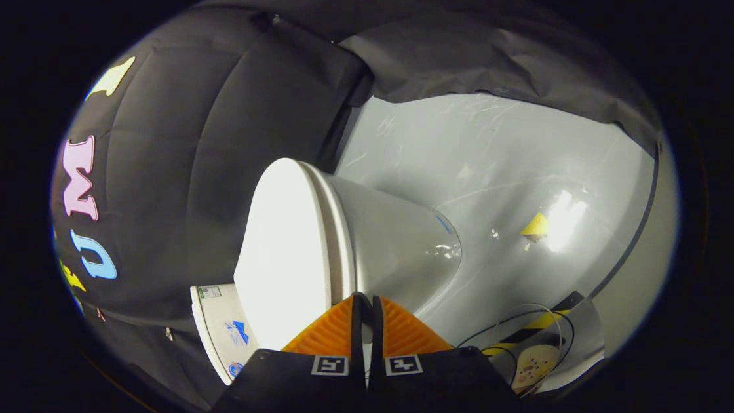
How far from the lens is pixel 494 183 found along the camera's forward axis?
479 mm

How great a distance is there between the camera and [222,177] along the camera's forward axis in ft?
2.065

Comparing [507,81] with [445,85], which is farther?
[445,85]

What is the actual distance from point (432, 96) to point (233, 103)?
713 mm

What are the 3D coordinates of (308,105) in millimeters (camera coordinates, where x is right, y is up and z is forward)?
(-230, 452, 715)

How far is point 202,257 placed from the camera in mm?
710

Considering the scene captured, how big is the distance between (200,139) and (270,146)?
0.934ft

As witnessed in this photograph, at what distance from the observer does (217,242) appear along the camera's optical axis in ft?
2.436

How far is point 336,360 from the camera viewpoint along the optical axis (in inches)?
2.42

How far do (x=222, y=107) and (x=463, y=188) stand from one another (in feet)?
2.639

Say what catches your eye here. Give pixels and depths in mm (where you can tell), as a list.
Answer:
- glossy grey floor [501,168]: 468 mm
- white bowl [396,240]
- cistern [219,328]
- black-and-yellow striped strip [537,322]

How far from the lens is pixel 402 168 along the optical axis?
0.723 metres

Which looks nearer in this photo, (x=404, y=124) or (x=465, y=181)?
(x=465, y=181)

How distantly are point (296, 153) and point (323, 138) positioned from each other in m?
0.142

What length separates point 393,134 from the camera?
2.581 ft

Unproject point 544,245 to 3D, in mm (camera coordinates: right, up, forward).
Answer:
(411, -100, 346)

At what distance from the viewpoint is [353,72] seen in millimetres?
758

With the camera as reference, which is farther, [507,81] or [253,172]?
[253,172]
